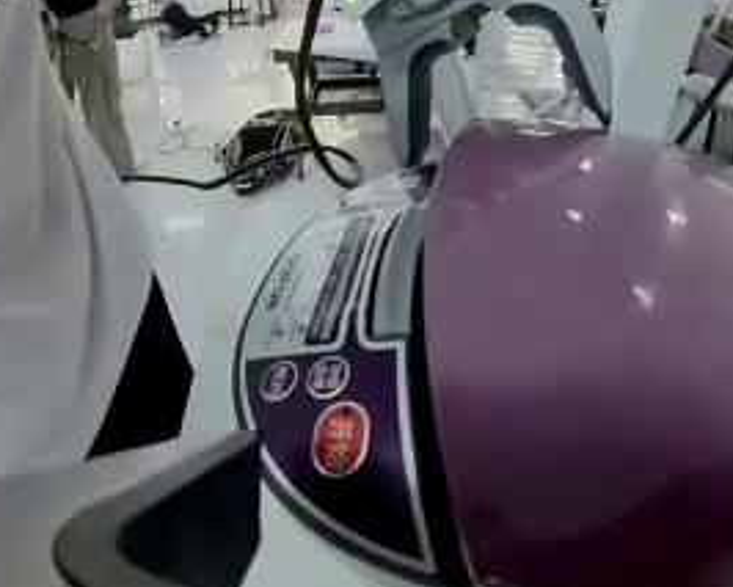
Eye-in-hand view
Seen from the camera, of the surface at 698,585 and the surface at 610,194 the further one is the surface at 610,194.
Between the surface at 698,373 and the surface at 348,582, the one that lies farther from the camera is the surface at 348,582.
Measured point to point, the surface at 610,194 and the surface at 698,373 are six centimetres apart.
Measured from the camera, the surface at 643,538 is seven centimetres away.
